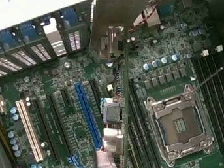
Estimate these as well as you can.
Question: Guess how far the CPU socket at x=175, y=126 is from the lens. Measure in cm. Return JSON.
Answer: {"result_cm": 36.2}

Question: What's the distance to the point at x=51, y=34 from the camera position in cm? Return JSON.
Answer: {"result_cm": 25.3}

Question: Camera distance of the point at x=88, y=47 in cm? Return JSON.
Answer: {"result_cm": 36.1}

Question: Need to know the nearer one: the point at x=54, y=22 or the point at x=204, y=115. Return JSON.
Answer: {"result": "point at x=54, y=22"}

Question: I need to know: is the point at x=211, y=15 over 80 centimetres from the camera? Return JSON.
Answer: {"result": false}

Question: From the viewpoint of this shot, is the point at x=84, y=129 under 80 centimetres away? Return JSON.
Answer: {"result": true}

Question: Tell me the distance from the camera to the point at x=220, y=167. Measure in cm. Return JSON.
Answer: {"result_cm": 36.6}

